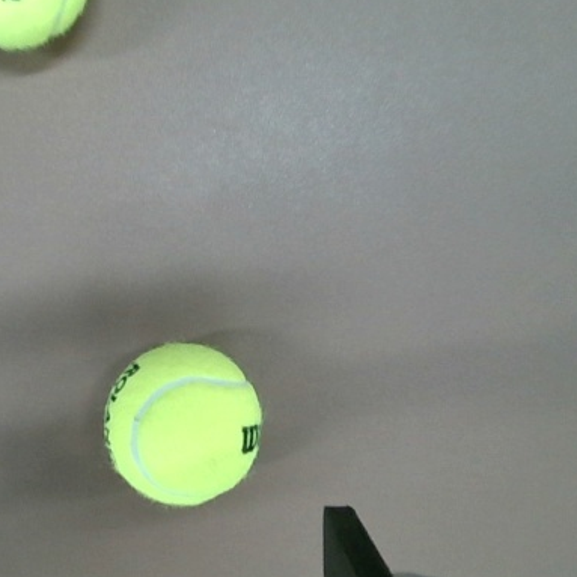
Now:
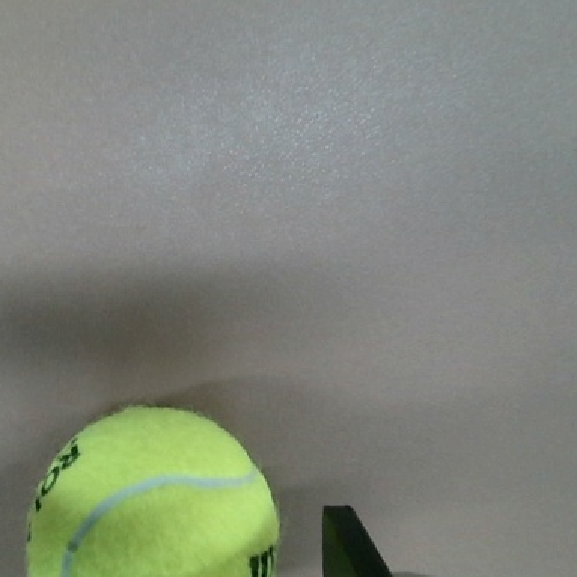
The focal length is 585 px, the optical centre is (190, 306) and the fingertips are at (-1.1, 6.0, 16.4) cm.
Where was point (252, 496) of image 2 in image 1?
[244, 392]
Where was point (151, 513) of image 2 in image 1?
[185, 398]
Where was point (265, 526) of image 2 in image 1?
[253, 411]
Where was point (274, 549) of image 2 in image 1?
[259, 428]
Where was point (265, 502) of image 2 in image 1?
[253, 397]
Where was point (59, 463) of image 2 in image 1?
[126, 374]
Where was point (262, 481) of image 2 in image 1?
[251, 387]
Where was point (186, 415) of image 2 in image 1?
[204, 347]
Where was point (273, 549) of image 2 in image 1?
[258, 427]
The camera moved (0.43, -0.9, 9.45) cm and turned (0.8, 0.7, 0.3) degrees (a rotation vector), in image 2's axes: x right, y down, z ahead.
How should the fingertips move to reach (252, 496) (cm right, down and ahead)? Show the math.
Same point in image 1: (244, 392)
Lens distortion: small
Corrected for the turn = (244, 392) rotated by (-0.8, -0.7, -0.3) degrees = (237, 400)
Disparity in y = 400 - 496 = -96 px
Pixels from centre = 400 - 306 = 94 px
Depth = (focal length · move down - pixels from centre · move ahead) / disparity = (585 · (-0.9) - 94 · 9.45) / (-96) = (-526.5 - 888.3) / (-96) = -1414.8 / (-96) = 14.7 cm
Right of the camera = (x - centre x) · depth / focal length = (252 - 190) · 14.7 / 585 = 1.6 cm
Down from the camera = (y - centre y) · depth / focal length = (496 - 306) · 14.7 / 585 = 4.8 cm
Offset = (right, down, depth) - fingertips = (1.6, 4.8, 14.7) - (-1.1, 6.0, 16.4) = (2.7, -1.2, -1.7) cm
Would closing now pinch that exact spot? maybe
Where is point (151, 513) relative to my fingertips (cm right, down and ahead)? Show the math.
Same point in image 1: (185, 398)
Lens distortion: small
Corrected for the turn = (185, 398) rotated by (-0.8, -0.7, -0.3) degrees = (178, 406)
Disparity in y = 406 - 513 = -107 px
Pixels from centre = 406 - 306 = 100 px
Depth = (focal length · move down - pixels from centre · move ahead) / disparity = (585 · (-0.9) - 100 · 9.45) / (-107) = (-526.5 - 945) / (-107) = -1471.5 / (-107) = 13.8 cm
Right of the camera = (x - centre x) · depth / focal length = (151 - 190) · 13.8 / 585 = -0.9 cm
Down from the camera = (y - centre y) · depth / focal length = (513 - 306) · 13.8 / 585 = 4.9 cm
Offset = (right, down, depth) - fingertips = (-0.9, 4.9, 13.8) - (-1.1, 6.0, 16.4) = (0.2, -1.1, -2.6) cm
Would closing now pinch that exact spot? maybe
